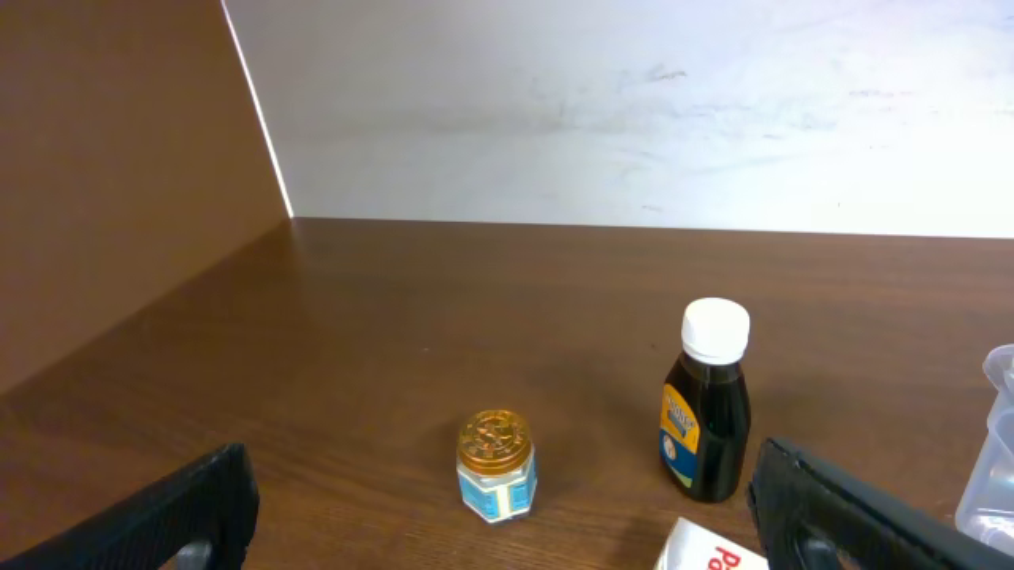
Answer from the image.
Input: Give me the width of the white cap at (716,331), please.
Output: approximately 3.0 centimetres
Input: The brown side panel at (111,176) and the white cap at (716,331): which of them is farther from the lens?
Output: the brown side panel
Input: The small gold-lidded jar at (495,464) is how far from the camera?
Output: approximately 26.0 centimetres
